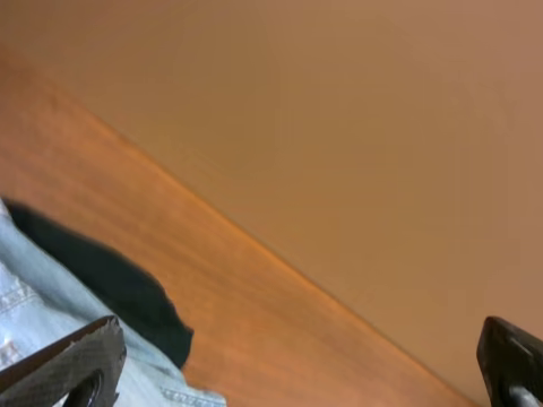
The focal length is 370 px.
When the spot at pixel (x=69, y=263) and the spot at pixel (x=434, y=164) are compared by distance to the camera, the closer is the spot at pixel (x=69, y=263).
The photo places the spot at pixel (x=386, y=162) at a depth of 45 cm.
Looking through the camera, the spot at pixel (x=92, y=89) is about 44 cm away.
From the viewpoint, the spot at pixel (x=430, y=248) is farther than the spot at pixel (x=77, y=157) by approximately 9 cm.
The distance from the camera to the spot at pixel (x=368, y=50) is 37 cm.
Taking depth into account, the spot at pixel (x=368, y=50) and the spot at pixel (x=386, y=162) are 14 cm apart.
